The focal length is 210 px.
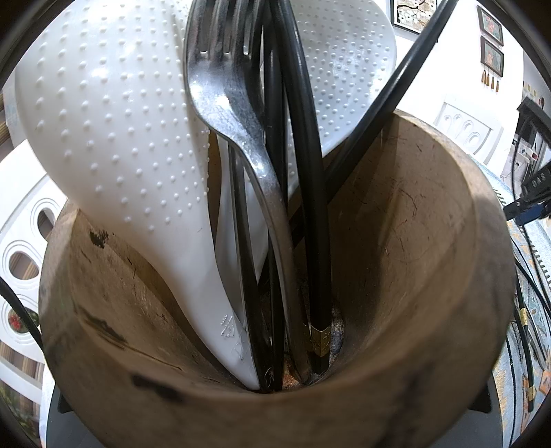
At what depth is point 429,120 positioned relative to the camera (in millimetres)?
657

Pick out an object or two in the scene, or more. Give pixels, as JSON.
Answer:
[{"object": "steel fork", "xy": [227, 103]}, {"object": "wooden utensil holder", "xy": [413, 241]}]

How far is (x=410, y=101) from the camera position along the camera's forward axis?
2.312ft
